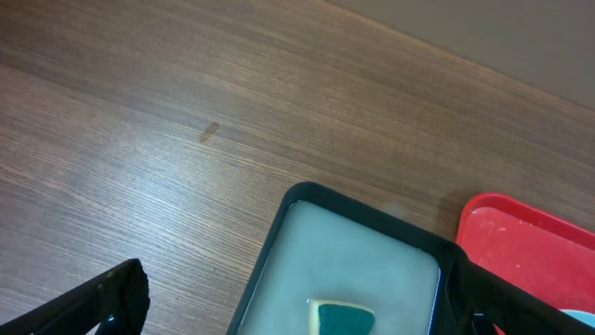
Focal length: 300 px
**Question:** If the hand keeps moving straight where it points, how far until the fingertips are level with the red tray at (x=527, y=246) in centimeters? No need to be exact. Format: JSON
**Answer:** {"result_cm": 19}

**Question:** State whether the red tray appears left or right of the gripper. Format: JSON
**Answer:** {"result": "right"}

